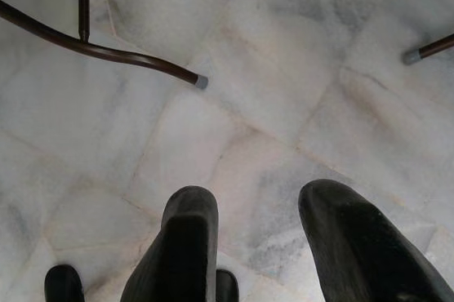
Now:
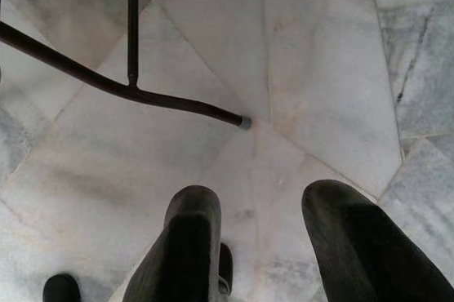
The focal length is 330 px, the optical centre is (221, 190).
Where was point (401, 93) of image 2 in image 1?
out of view
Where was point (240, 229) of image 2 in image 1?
[355, 178]
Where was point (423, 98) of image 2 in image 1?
out of view
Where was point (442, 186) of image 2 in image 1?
out of view
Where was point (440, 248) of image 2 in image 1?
out of view
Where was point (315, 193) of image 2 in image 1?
on the gripper
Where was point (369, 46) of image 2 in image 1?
out of view
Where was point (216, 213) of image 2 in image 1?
on the gripper
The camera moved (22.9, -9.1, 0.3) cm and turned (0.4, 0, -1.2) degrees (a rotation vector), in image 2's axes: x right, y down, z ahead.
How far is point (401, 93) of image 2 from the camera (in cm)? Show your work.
In image 1: out of view, so can't triangulate
Estimated depth ≈ 69.2 cm
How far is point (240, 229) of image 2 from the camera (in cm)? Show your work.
In image 1: (355, 178)
Lens distortion: small
Without the rotation = (355, 178) rotated by (-0.4, 0, 1.2) degrees = (355, 183)
Disparity in x = 355 - 240 = 115 px
Pixels from centre = 355 - 221 = 134 px
Depth = (focal length · move right - pixels from centre · move ahead) / disparity = (330 · 22.9 - 134 · 0.3) / 115 = (7557 - 40.2) / 115 = 7516.8 / 115 = 65.4 cm
